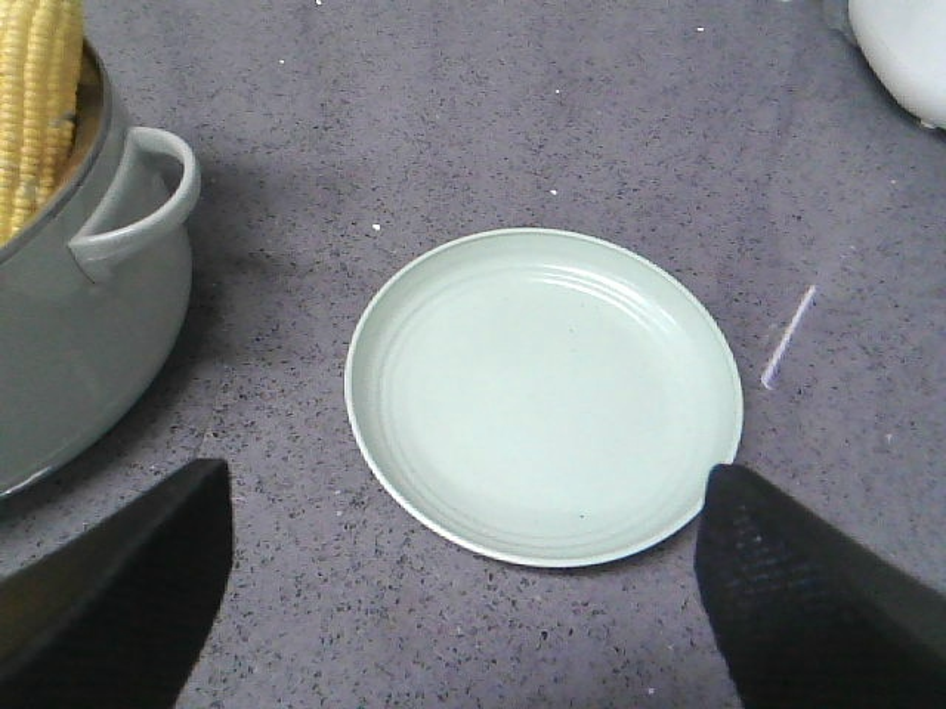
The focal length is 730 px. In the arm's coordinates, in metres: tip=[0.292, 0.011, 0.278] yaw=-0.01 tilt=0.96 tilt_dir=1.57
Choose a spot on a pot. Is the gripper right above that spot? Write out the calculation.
Pot: pixel (96, 272)
Spot straight below the gripper: (468, 704)
Offset right in the image ≈ -0.154 m
Offset up in the image ≈ 0.142 m
Image right, in the arm's axes = (cos(yaw), sin(yaw)) = (cos(-0.01), sin(-0.01)) = (1.000, -0.010)
Image up, in the arm's axes = (-sin(yaw), cos(yaw)) = (0.010, 1.000)
Move = offset right × image right + offset up × image up = -0.154 × (1.000, -0.010) + 0.142 × (0.010, 1.000) = (-0.153, 0.144) m
Target = tip + move = (0.292, 0.011) + (-0.153, 0.144) = (0.139, 0.155) m
Length of the move = √((-0.153)² + 0.144²) = 0.210 m
Lined up (within 0.02 m)? 0.210 ≥ 0.02, so no
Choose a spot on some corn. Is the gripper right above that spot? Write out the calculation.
Corn: pixel (40, 30)
Spot straight below the gripper: (468, 704)
Offset right in the image ≈ -0.179 m
Offset up in the image ≈ 0.223 m
Image right, in the arm's axes = (cos(yaw), sin(yaw)) = (cos(-0.01), sin(-0.01)) = (1.000, -0.010)
Image up, in the arm's axes = (-sin(yaw), cos(yaw)) = (0.010, 1.000)
Move = offset right × image right + offset up × image up = -0.179 × (1.000, -0.010) + 0.223 × (0.010, 1.000) = (-0.177, 0.225) m
Target = tip + move = (0.292, 0.011) + (-0.177, 0.225) = (0.115, 0.236) m
Length of the move = √((-0.177)² + 0.225²) = 0.286 m
Lined up (within 0.02 m)? 0.286 ≥ 0.02, so no
